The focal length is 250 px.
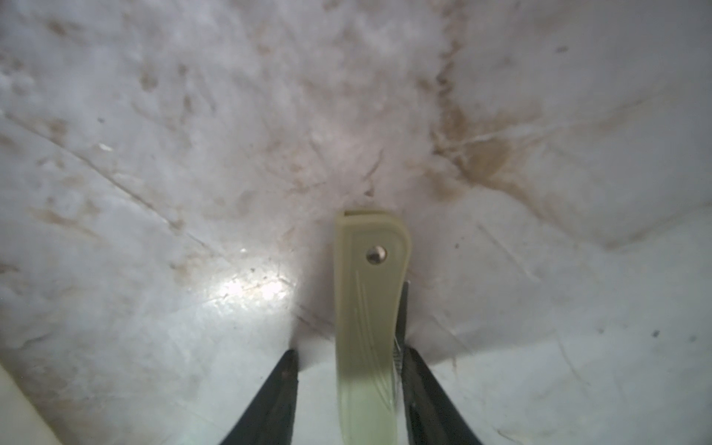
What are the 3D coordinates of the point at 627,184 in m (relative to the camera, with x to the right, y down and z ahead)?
(0.079, -0.010, 0.071)

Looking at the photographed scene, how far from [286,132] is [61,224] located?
0.254 feet

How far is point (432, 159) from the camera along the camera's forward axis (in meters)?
0.069

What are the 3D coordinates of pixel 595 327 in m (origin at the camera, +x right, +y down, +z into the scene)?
(0.088, 0.036, 0.090)

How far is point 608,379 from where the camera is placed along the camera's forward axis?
9.9 centimetres

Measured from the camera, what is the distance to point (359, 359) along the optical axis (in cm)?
8.6

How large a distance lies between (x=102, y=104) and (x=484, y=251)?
0.115 m

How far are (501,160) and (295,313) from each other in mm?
79

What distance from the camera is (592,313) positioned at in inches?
3.45

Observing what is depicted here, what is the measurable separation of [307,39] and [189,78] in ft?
0.103

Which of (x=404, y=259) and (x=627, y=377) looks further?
(x=627, y=377)

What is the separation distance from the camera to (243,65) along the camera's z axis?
6.2 cm

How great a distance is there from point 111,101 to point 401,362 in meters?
0.116

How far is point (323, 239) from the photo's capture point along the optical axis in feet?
0.257

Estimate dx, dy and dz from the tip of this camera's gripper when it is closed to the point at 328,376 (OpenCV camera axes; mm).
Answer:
(-10, 7, 5)

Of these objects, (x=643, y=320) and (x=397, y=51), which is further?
(x=643, y=320)

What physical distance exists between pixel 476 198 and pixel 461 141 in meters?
0.016

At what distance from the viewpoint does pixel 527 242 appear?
0.256ft

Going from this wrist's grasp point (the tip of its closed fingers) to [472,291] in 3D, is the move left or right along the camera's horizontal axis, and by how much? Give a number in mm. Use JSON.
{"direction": "right", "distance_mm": 41}

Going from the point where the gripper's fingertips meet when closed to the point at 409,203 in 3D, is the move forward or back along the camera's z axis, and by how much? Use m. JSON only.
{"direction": "back", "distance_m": 0.021}

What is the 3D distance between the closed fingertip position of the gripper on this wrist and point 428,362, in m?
0.030

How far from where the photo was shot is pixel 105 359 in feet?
0.322

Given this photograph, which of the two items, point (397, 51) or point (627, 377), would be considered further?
point (627, 377)

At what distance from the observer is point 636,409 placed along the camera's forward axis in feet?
0.344

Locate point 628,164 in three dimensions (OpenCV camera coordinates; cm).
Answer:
(7.7, -1.5, 6.9)
